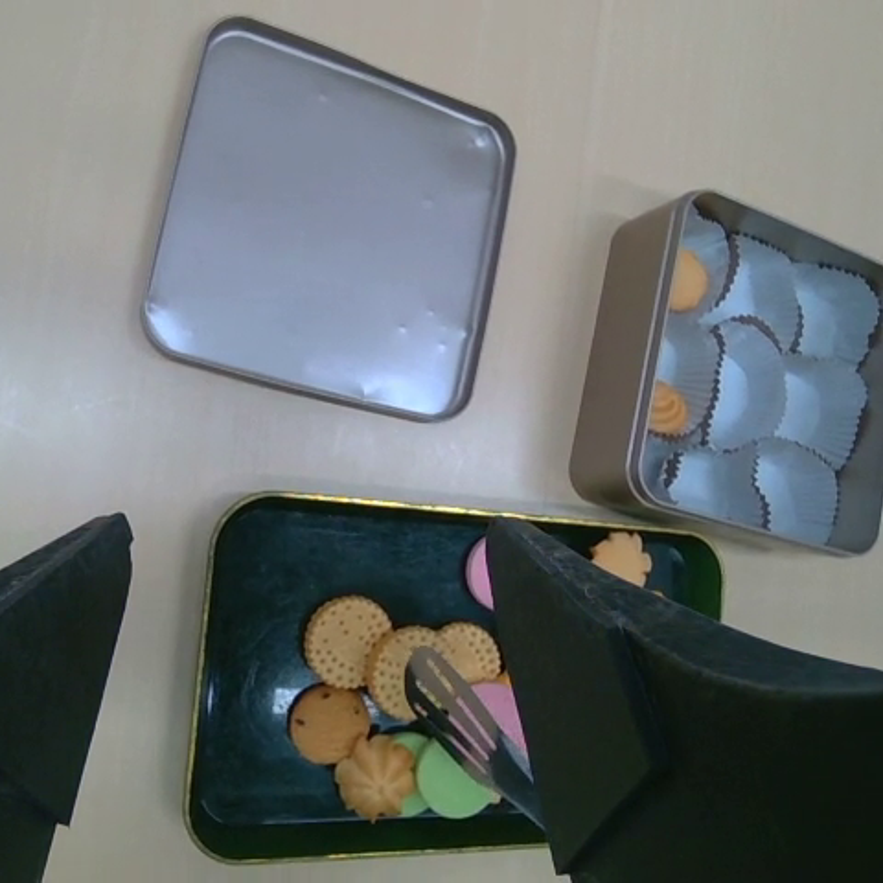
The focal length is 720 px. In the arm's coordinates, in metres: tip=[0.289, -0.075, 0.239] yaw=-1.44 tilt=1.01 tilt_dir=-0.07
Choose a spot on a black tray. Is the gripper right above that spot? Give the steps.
Black tray: at (287, 550)
Spot straight below the gripper: (192, 522)
Gap right in the image ≈ 0.050 m
Gap up in the image ≈ -0.015 m
Image right, in the arm's axes = (cos(yaw), sin(yaw)) = (cos(-1.44), sin(-1.44)) = (0.130, -0.991)
Image up, in the arm's axes = (-sin(yaw), cos(yaw)) = (0.991, 0.130)
Move = gap right * image right + gap up * image up = 0.050 * (0.130, -0.991) + (-0.015) * (0.991, 0.130) = (-0.008, -0.052) m
New position = tip + move = (0.289, -0.075) + (-0.008, -0.052) = (0.281, -0.127) m
Distance to move = sqrt((-0.008)^2 + (-0.052)^2) = 0.053 m
Lined up (within 0.02 m)? 0.053 >= 0.02, so no
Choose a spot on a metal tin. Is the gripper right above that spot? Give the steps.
Metal tin: at (333, 230)
Spot straight below the gripper: (192, 522)
Gap right in the image ≈ 0.073 m
Gap up in the image ≈ 0.158 m
Image right, in the arm's axes = (cos(yaw), sin(yaw)) = (cos(-1.44), sin(-1.44)) = (0.130, -0.991)
Image up, in the arm's axes = (-sin(yaw), cos(yaw)) = (0.991, 0.130)
Move = gap right * image right + gap up * image up = 0.073 * (0.130, -0.991) + 0.158 * (0.991, 0.130) = (0.166, -0.052) m
New position = tip + move = (0.289, -0.075) + (0.166, -0.052) = (0.455, -0.127) m
Distance to move = sqrt(0.166^2 + (-0.052)^2) = 0.174 m
Lined up (within 0.02 m)? 0.174 >= 0.02, so no
